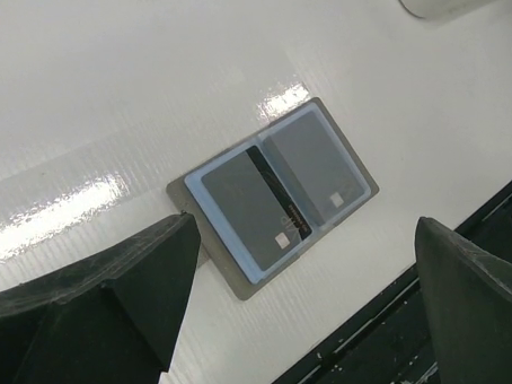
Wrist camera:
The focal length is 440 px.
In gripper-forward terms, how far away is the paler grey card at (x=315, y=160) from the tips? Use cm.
16.0 centimeters
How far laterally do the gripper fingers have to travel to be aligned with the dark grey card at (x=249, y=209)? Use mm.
50 millimeters left
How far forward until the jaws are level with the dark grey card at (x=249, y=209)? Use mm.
109 millimeters
